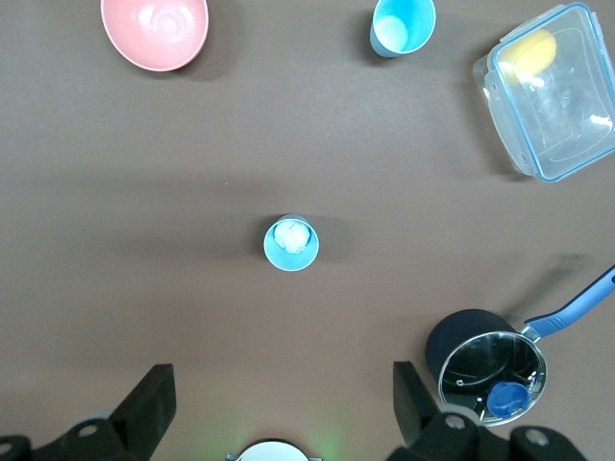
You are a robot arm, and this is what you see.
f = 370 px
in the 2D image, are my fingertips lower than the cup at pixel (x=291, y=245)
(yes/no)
yes
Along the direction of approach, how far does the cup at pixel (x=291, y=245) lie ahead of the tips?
418 mm
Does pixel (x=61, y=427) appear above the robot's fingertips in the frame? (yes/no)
no
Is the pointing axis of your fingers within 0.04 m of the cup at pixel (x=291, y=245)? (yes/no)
yes
